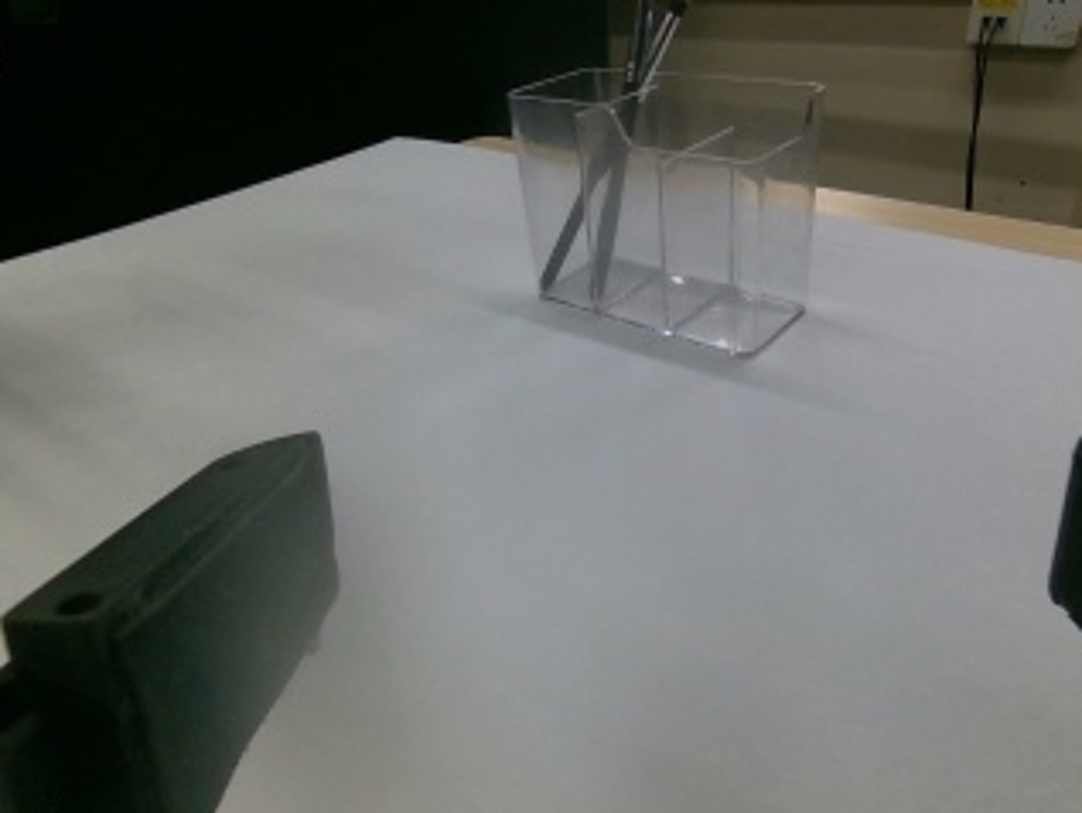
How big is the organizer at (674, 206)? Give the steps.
Actual size: about 13.4 cm
Edges: (524, 203), (814, 221)
Apparent size = sqrt((814 - 524)^2 + (221 - 203)^2) = 291 px
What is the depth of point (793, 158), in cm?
28.7
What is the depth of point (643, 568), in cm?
22.3
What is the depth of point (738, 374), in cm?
30.9
